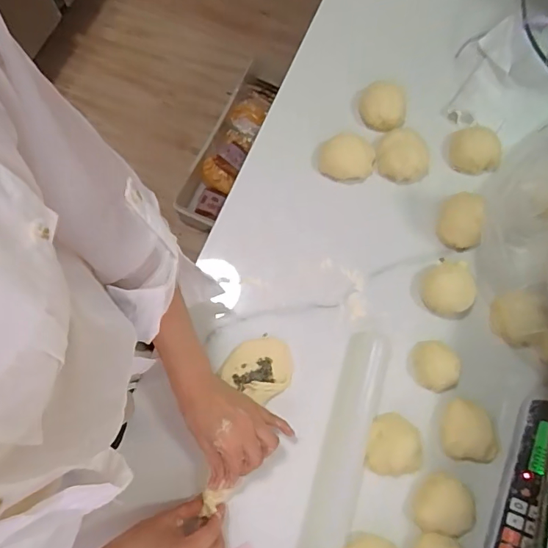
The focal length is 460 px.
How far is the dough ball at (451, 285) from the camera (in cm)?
56.9
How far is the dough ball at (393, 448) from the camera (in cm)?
52.8
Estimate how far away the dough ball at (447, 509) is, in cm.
51.5
